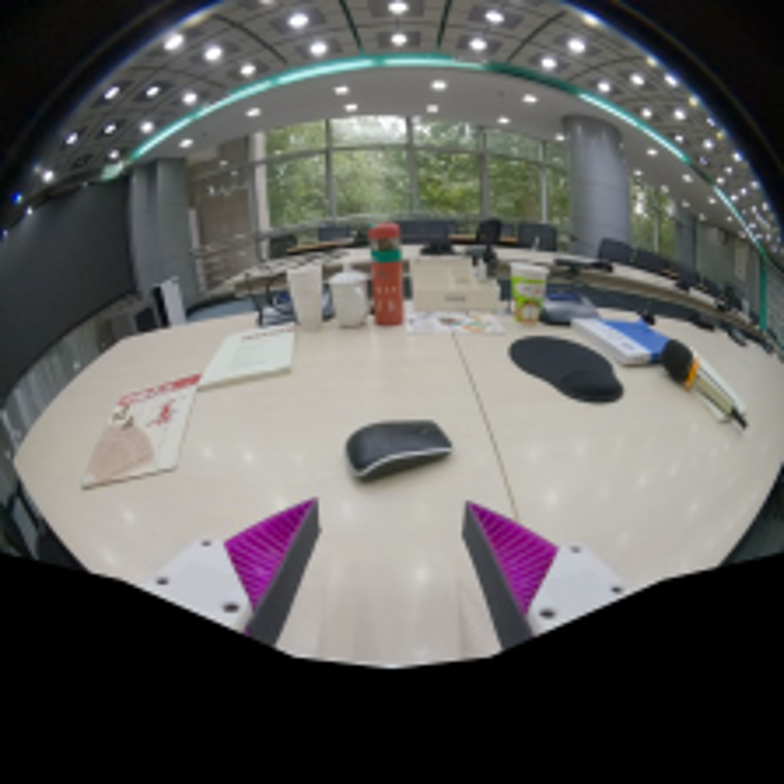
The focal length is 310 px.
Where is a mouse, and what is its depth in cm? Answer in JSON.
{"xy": [376, 449], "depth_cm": 29.3}
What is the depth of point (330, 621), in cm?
16.8
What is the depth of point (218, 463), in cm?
31.2
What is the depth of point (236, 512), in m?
0.254
